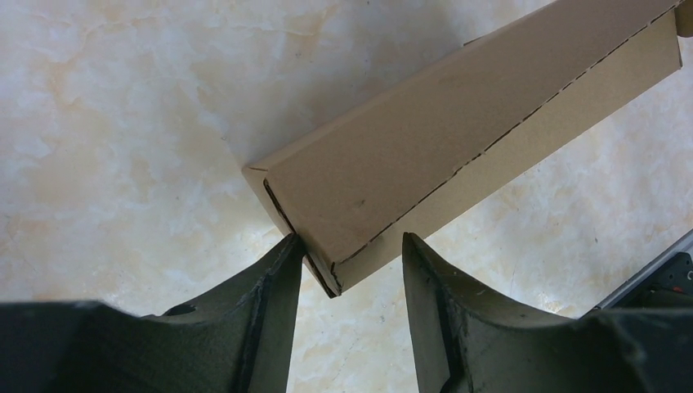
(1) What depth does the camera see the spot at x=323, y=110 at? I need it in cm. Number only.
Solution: 33.1
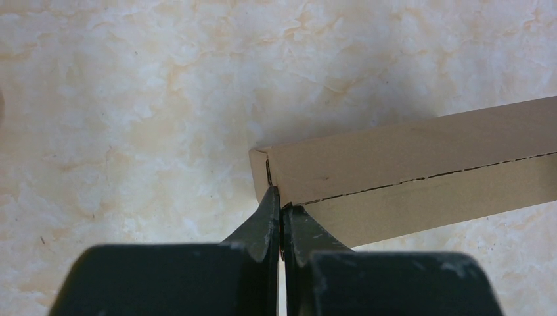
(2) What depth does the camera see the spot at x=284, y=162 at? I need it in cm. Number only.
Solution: 16.2
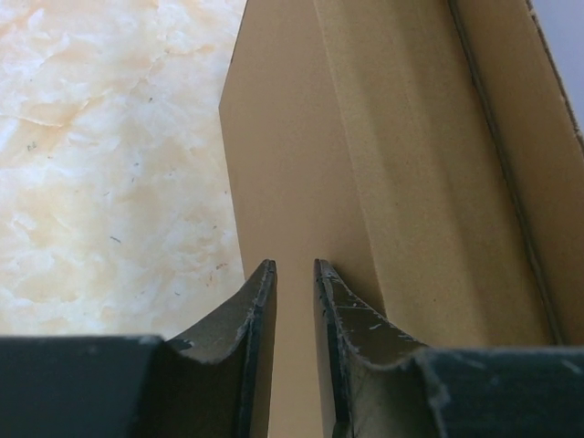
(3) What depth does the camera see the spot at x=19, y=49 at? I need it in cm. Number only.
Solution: 27.6
